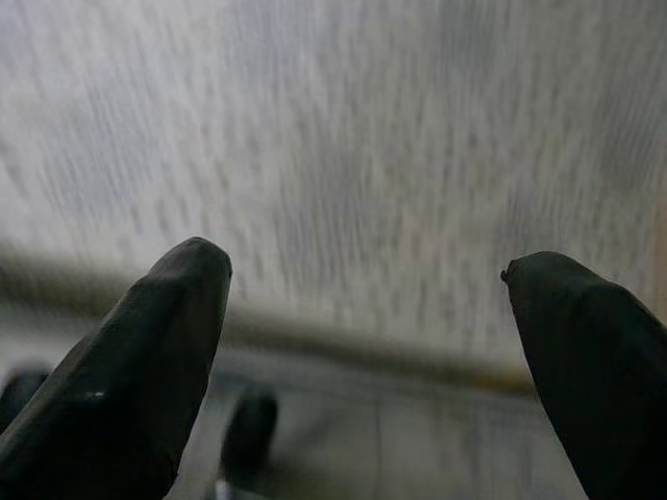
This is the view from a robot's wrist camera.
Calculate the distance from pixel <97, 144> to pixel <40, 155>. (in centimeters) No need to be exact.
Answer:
4 centimeters
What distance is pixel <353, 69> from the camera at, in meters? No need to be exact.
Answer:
0.36 meters
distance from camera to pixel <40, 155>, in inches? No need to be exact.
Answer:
12 inches
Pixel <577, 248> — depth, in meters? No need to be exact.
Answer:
0.37 meters
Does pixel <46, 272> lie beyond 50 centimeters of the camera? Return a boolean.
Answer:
false
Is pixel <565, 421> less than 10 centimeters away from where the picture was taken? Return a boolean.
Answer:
true
